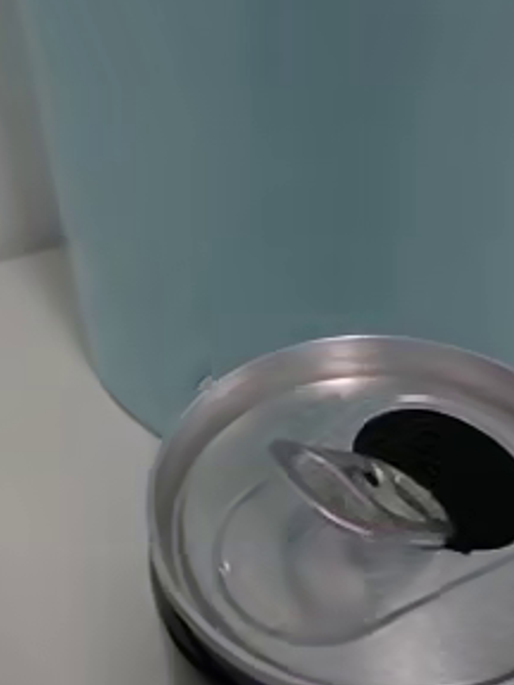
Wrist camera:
### How much distance separates the camera from pixel (370, 96)?
1: 58.8 cm
2: 108.7 cm
3: 31.8 cm
4: 17.2 cm
4

### How much distance separates the camera from pixel (486, 417)?
1: 30.8 cm
2: 11.2 cm
3: 18.5 cm
4: 51.2 cm
2

### How much distance separates the camera from pixel (153, 179)?
1: 20.0 cm
2: 10.8 cm
3: 5.8 cm
1

### How much distance separates the camera from pixel (358, 621)?
1: 5.7 cm
2: 8.9 cm
2

### How much distance separates the camera from pixel (320, 462)?
1: 6.7 cm
2: 10.6 cm
2

### How much distance separates the camera from pixel (450, 398)?
1: 11.4 cm
2: 7.9 cm
3: 5.5 cm
1

### How far into the scene is pixel (512, 300), counting from the camera?
1: 21.5 cm
2: 13.0 cm
3: 7.9 cm
4: 35.5 cm
1

